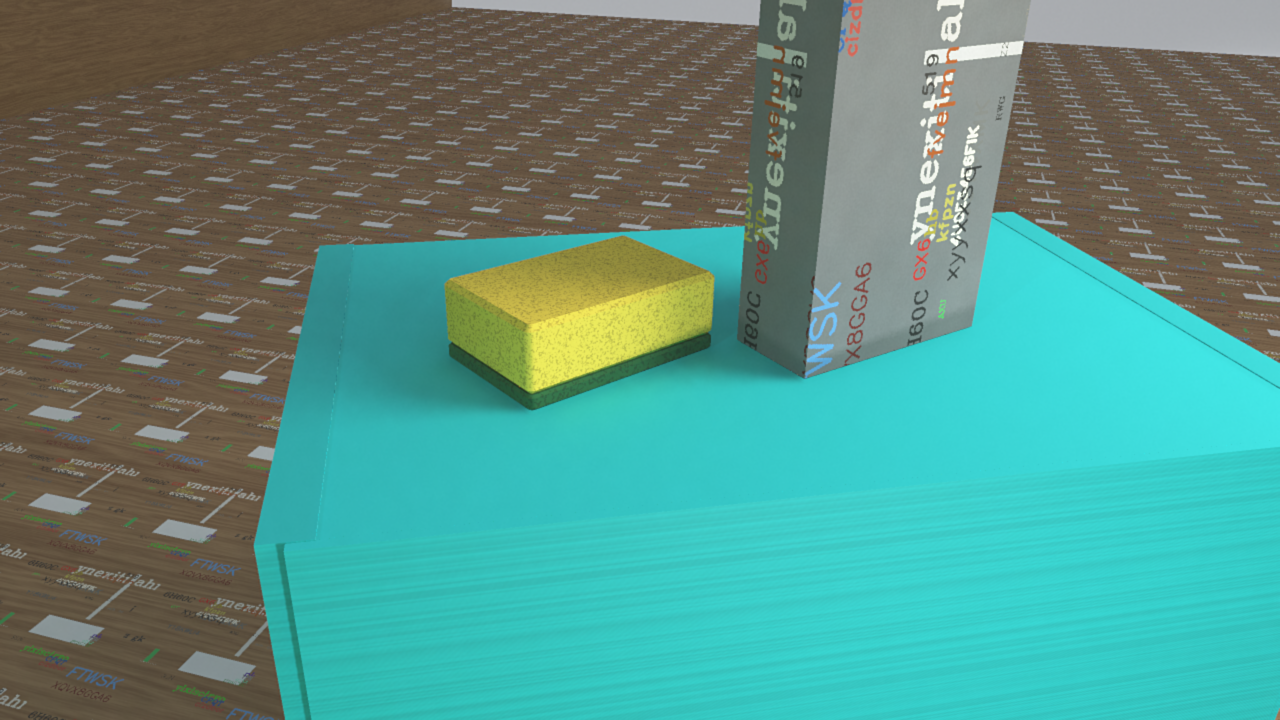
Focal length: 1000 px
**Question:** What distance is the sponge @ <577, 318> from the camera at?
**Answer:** 34.1 cm

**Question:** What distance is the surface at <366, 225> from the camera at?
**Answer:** 197.6 cm

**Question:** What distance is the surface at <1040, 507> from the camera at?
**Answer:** 32.2 cm

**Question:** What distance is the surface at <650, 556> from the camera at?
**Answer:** 29.7 cm

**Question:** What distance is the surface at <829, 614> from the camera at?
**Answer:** 32.3 cm

